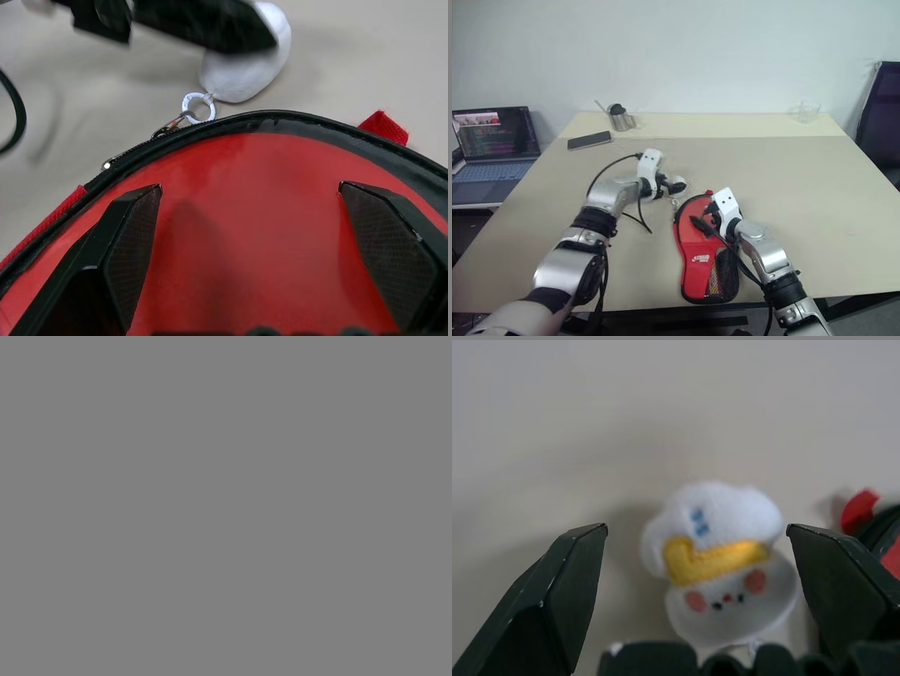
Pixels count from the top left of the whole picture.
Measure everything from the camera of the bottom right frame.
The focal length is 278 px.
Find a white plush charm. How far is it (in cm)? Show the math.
Position in the image: (714, 558)
Opposite edges: (699, 483), (737, 644)
Span in pixels = √((737 - 699)² + (644 - 483)²) = 165 px
Physical span ≈ 6.4 cm
Distance from the camera = focal length · physical span / span in pixels = 278 · 6.4 / 165 = 10.8 cm
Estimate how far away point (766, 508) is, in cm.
10.9
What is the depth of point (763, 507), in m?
0.108
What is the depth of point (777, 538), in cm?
11.1
